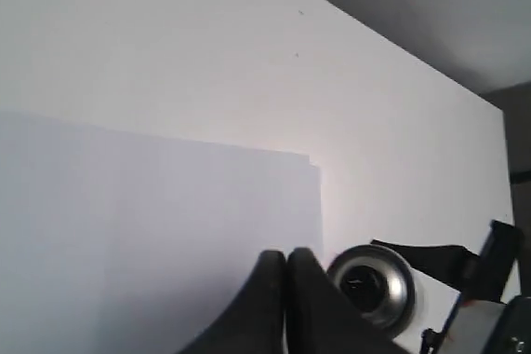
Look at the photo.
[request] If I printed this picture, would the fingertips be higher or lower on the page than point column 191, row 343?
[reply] higher
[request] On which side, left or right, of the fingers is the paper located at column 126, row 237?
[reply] left
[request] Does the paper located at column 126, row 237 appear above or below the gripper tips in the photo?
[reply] above
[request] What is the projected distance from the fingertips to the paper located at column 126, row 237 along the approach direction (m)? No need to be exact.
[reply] 0.18
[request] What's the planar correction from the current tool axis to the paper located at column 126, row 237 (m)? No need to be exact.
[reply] left by 0.11 and down by 0.08
